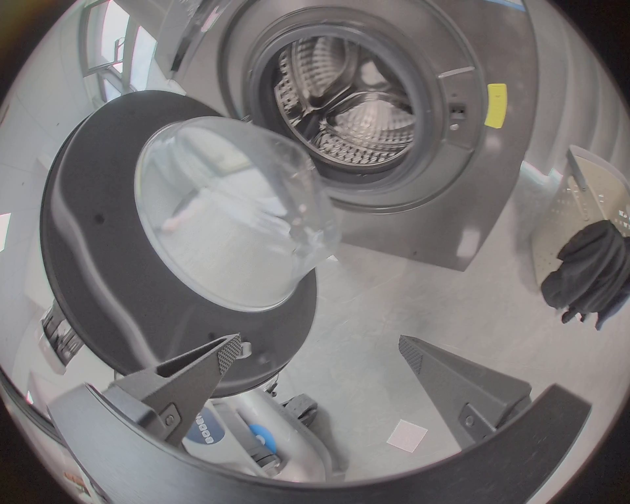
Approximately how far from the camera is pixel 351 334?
1.703 ft

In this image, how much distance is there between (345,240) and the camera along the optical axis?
2.143ft

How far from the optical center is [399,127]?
41.5cm

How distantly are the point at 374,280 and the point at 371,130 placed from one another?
1.622 ft

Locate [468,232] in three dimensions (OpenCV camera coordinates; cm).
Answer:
(31.3, -4.0, 27.9)

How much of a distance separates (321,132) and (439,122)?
47.4cm

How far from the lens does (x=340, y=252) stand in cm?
69.3

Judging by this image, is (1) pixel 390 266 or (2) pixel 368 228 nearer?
(2) pixel 368 228

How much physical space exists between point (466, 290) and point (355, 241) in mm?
405

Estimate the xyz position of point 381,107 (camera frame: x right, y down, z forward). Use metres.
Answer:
(0.193, -0.427, 0.392)

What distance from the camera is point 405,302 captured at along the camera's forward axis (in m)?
0.49

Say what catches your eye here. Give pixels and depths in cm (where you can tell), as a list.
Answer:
- drum (341, 98): 42.2 cm
- small white square (406, 434)
- door (118, 263)

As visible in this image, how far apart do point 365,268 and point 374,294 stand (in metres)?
0.10

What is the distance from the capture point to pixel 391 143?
0.43 metres

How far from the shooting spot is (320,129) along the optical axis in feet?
1.72

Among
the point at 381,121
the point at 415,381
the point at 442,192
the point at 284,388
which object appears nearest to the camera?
the point at 442,192

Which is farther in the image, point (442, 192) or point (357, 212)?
point (357, 212)

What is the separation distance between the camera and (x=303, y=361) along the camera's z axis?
1.785 feet
